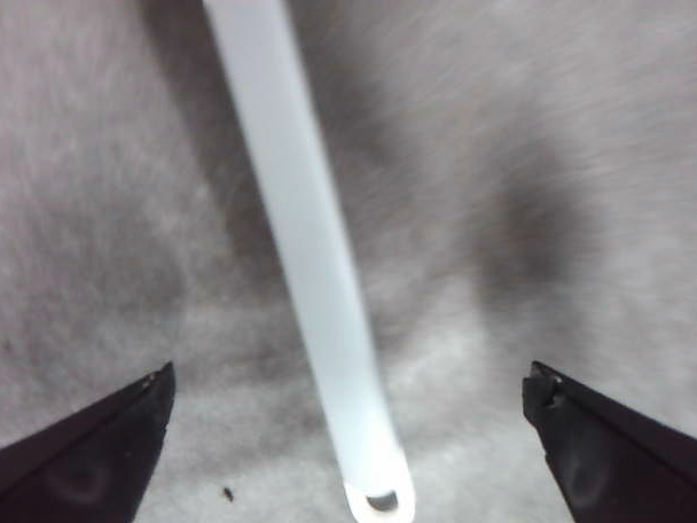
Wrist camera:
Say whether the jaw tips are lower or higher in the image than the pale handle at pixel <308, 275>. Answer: The jaw tips are lower in the image.
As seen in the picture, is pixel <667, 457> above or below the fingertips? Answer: In the picture, pixel <667, 457> is below the fingertips.
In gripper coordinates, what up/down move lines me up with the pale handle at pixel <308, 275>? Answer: The up/down offset of the pale handle at pixel <308, 275> from the tool axis, in gripper coordinates, is 20 mm up.
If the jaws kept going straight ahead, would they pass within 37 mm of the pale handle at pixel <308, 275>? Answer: yes
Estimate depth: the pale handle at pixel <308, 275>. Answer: The camera sees the pale handle at pixel <308, 275> at a depth of 147 mm.
